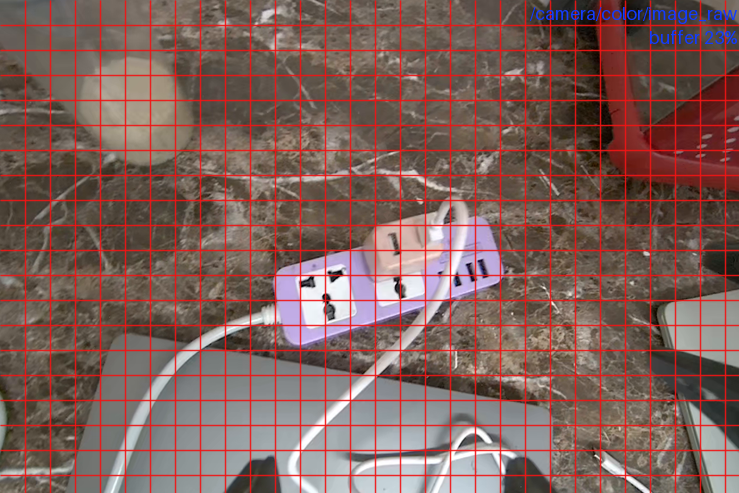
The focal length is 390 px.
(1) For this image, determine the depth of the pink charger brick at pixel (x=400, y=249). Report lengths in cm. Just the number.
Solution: 22.7
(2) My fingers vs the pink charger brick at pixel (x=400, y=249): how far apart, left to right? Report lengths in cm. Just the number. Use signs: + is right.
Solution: 0.8
